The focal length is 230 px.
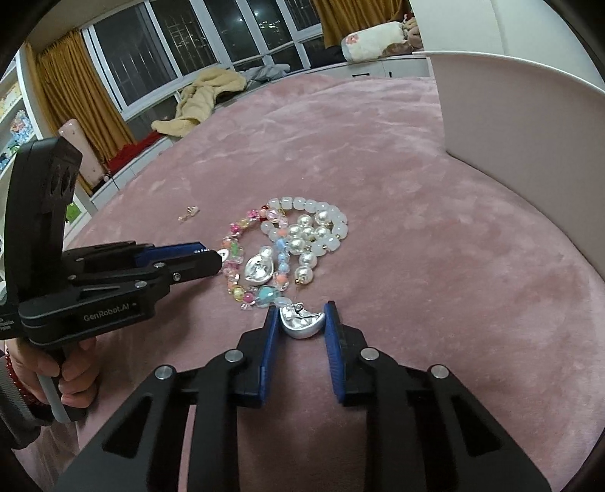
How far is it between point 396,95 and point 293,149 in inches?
9.51

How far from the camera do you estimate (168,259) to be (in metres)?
0.134

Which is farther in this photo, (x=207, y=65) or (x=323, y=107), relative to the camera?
(x=207, y=65)

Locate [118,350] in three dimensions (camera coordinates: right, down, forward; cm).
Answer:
(-15.8, 8.5, 13.8)

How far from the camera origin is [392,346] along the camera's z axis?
0.089 meters

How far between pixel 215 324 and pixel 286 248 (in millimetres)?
67

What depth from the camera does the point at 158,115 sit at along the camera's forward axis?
1.568 m

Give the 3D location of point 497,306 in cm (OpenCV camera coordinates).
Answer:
(8.7, 2.5, 7.5)

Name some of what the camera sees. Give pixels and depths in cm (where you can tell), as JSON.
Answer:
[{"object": "silver crescent charm", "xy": [303, 324], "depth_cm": 10.8}, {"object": "gold earring", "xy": [189, 213], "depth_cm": 23.6}, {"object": "headboard", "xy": [529, 114]}, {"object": "yellow garment", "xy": [204, 98], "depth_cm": 142.6}]

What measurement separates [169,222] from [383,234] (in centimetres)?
22.6

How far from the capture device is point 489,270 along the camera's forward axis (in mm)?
87

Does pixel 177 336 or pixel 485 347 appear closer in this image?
pixel 485 347

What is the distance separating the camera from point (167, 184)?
301mm

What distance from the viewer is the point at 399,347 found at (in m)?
0.087

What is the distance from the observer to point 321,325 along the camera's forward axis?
108 millimetres

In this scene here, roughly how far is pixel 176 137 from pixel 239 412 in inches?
67.53

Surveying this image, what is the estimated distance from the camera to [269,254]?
0.152 metres

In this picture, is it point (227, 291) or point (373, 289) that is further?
point (227, 291)
